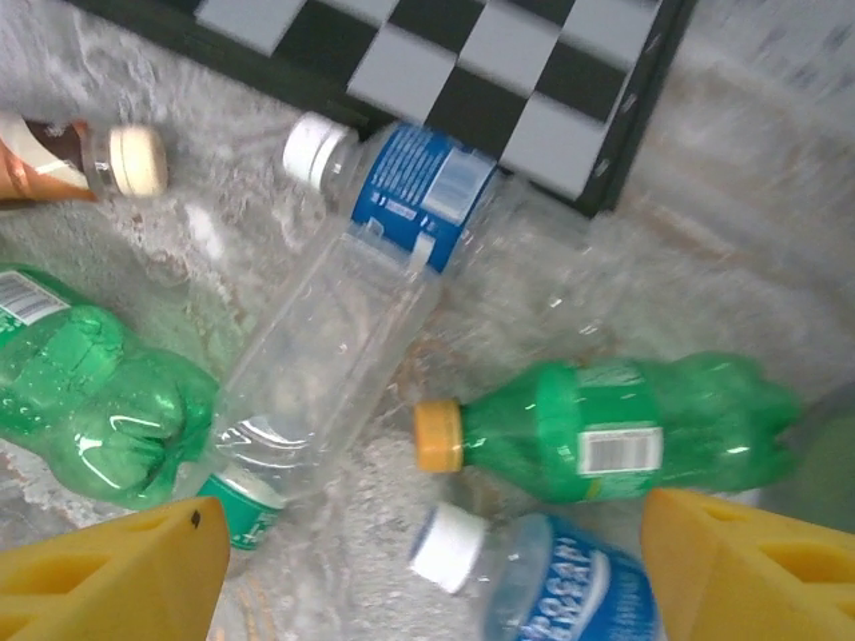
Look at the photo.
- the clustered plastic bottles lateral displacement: 8 centimeters right
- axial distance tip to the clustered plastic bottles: 9 centimeters
